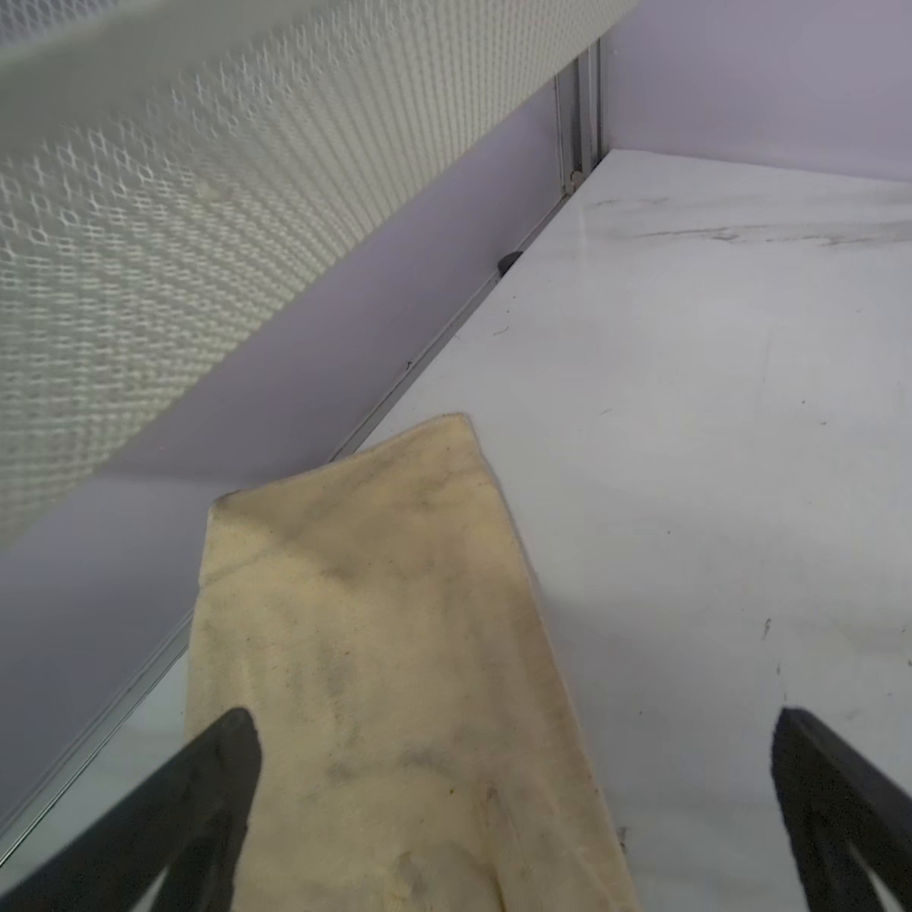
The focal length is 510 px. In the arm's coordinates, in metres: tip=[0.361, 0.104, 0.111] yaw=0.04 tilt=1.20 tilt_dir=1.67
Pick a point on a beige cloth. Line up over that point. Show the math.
Beige cloth: pixel (370, 631)
Where the gripper would land: (558, 824)
Error right in the image ≈ -0.071 m
Error up in the image ≈ 0.061 m
Image right, in the arm's axes = (cos(yaw), sin(yaw)) = (cos(0.04), sin(0.04)) = (0.999, 0.040)
Image up, in the arm's axes = (-sin(yaw), cos(yaw)) = (-0.040, 0.999)
Move = error right × image right + error up × image up = -0.071 × (0.999, 0.040) + 0.061 × (-0.040, 0.999) = (-0.073, 0.058) m
Target = tip + move = (0.361, 0.104) + (-0.073, 0.058) = (0.288, 0.162) m
Length of the move = √((-0.073)² + 0.058²) = 0.093 m
Already lined up (within 0.02 m)? 0.093 ≥ 0.02, so no
